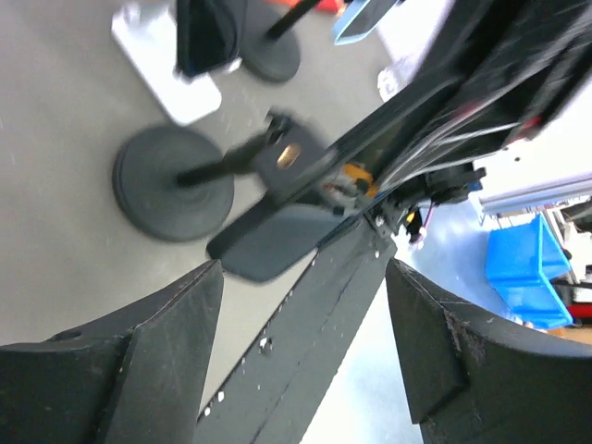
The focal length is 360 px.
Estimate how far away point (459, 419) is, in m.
0.078
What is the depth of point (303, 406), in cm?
39.2
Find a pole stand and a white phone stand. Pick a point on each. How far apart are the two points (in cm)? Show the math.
Pole stand: pixel (171, 180), depth ~ 33.2 cm
White phone stand: pixel (162, 79), depth ~ 35.1 cm
Gap in the image plane ~ 10.3 cm
Depth gap = 35.1 - 33.2 = 1.9 cm
Distance = sqrt(gap in the image plane**2 + depth gap**2) = sqrt(10.3**2 + 1.9**2) = 10.5 cm
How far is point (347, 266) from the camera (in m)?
0.489
